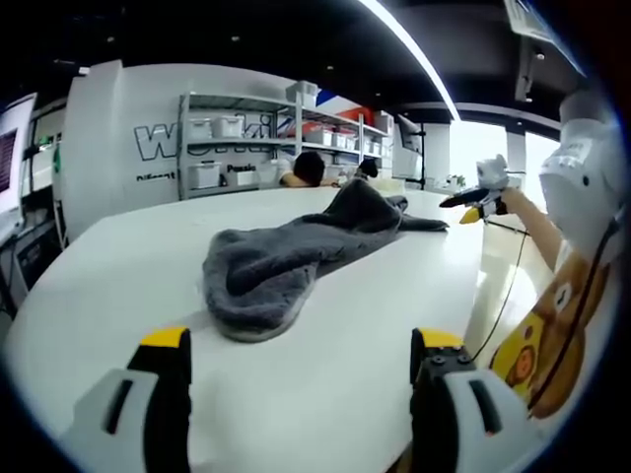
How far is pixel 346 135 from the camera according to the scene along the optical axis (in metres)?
3.540

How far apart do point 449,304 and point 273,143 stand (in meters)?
2.657

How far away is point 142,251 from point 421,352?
1.582 ft

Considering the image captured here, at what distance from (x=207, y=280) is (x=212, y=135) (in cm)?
231.9

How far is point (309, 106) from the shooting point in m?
2.729

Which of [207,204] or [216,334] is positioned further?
[207,204]

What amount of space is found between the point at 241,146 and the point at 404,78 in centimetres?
355.9

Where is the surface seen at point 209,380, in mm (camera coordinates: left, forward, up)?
(76, 113, -107)

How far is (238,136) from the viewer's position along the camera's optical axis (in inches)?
79.56

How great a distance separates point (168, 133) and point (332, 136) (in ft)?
8.547

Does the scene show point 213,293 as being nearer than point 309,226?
Yes

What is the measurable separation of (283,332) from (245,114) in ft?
10.354

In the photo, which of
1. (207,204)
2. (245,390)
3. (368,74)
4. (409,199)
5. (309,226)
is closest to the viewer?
(245,390)

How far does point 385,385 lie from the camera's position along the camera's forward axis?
0.377ft

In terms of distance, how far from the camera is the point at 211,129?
1951 mm

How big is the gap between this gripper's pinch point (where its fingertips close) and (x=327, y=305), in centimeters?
9.5

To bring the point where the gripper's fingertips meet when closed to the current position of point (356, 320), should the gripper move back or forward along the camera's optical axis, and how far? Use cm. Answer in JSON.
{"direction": "forward", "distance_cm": 6.6}

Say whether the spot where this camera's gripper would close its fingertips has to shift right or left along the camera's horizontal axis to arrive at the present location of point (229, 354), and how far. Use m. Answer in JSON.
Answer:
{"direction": "left", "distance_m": 0.066}

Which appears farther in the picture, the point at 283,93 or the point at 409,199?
the point at 283,93

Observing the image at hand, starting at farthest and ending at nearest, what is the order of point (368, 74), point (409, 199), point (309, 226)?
1. point (368, 74)
2. point (409, 199)
3. point (309, 226)

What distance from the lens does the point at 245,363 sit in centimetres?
13.5

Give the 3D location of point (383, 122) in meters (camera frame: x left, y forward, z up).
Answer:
(-1.817, 4.528, 2.916)

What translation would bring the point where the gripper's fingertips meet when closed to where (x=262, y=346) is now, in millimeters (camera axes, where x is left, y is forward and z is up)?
(39, 31, -42)

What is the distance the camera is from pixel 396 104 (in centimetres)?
437.8

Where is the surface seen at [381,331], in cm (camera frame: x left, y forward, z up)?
(-6.5, 17.3, -8.9)

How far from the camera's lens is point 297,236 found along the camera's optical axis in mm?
335

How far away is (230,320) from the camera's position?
15.8 cm
